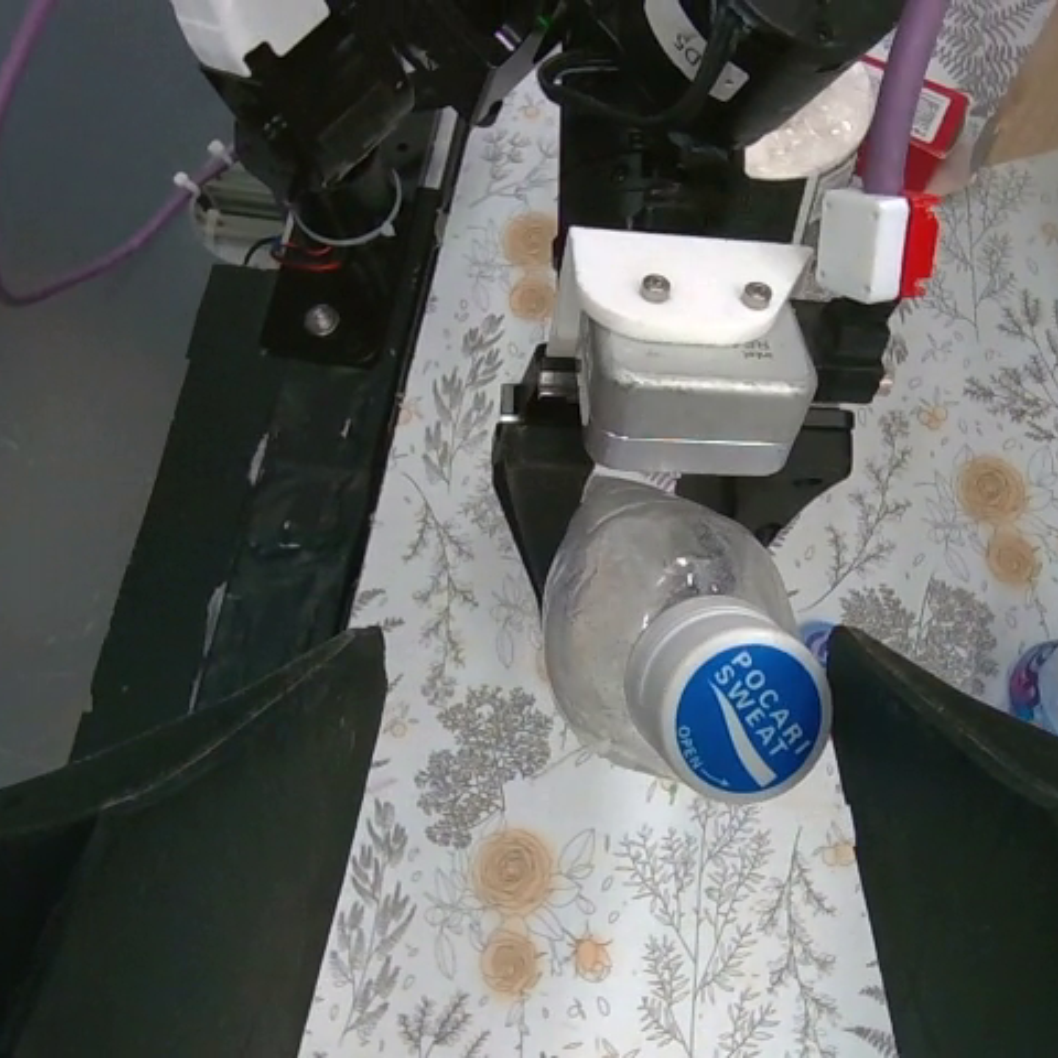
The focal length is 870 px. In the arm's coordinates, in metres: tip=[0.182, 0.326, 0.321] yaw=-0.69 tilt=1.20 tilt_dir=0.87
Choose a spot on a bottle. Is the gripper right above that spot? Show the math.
Bottle: pixel (682, 673)
Spot straight below the gripper: (602, 672)
Offset right in the image ≈ 0.013 m
Offset up in the image ≈ -0.006 m
Image right, in the arm's axes = (cos(yaw), sin(yaw)) = (cos(-0.69), sin(-0.69)) = (0.771, -0.637)
Image up, in the arm's axes = (-sin(yaw), cos(yaw)) = (0.637, 0.771)
Move = offset right × image right + offset up × image up = 0.013 × (0.771, -0.637) + (-0.006) × (0.637, 0.771) = (0.006, -0.013) m
Goal = tip + move = (0.182, 0.326) + (0.006, -0.013) = (0.188, 0.313) m
Distance to move = √(0.006² + (-0.013)²) = 0.014 m
Lined up (within 0.02 m)? 0.014 < 0.02, so yes
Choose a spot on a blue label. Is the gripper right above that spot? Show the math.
Blue label: pixel (750, 717)
Spot straight below the gripper: (602, 672)
Offset right in the image ≈ 0.024 m
Offset up in the image ≈ -0.013 m
Image right, in the arm's axes = (cos(yaw), sin(yaw)) = (cos(-0.69), sin(-0.69)) = (0.771, -0.637)
Image up, in the arm's axes = (-sin(yaw), cos(yaw)) = (0.637, 0.771)
Move = offset right × image right + offset up × image up = 0.024 × (0.771, -0.637) + (-0.013) × (0.637, 0.771) = (0.010, -0.025) m
Goal = tip + move = (0.182, 0.326) + (0.010, -0.025) = (0.192, 0.301) m
Distance to move = √(0.010² + (-0.025)²) = 0.027 m
Lined up (within 0.02 m)? 0.027 ≥ 0.02, so no
